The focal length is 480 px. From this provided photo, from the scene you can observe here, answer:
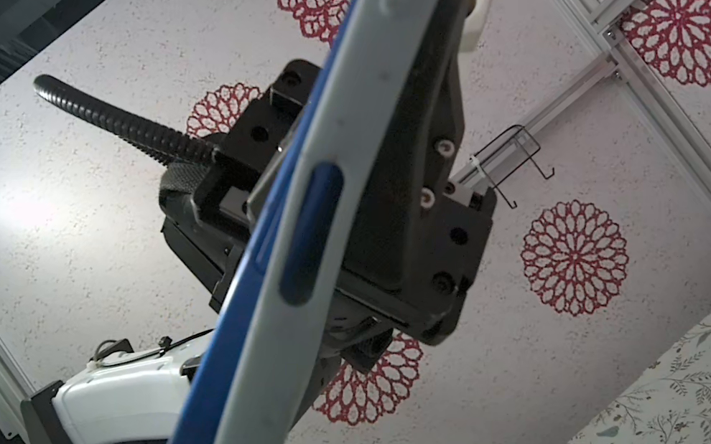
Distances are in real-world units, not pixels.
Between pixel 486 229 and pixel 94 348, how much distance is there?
0.74m

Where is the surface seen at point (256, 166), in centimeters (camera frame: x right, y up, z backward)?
(-3.4, 1.8, -17.1)

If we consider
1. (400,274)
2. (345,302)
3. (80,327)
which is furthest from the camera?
(80,327)

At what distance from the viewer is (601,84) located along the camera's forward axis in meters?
0.78

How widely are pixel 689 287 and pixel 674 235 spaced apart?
0.262 feet

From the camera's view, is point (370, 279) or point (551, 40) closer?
point (370, 279)

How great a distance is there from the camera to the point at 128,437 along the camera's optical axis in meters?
0.36

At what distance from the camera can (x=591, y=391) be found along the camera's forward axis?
2.430 ft

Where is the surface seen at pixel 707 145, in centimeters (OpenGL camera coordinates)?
(54.8, 11.2, -74.0)

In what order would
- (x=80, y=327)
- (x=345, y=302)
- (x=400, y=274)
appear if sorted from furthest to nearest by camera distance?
(x=80, y=327) > (x=345, y=302) > (x=400, y=274)

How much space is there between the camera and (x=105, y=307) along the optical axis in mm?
747

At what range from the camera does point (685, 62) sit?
688 mm

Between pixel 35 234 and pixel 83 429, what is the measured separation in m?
0.49

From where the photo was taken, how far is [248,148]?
0.569 feet

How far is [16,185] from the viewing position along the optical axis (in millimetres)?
764

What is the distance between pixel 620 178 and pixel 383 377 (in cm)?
48.1

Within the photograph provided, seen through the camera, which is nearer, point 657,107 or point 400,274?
point 400,274

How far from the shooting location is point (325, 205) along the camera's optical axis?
7.3 centimetres

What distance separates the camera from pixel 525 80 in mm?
779

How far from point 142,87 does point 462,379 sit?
0.66 m

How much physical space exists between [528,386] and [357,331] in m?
0.63

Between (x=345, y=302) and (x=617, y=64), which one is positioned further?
(x=617, y=64)

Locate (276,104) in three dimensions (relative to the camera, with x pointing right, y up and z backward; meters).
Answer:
(-0.029, 0.041, -0.181)
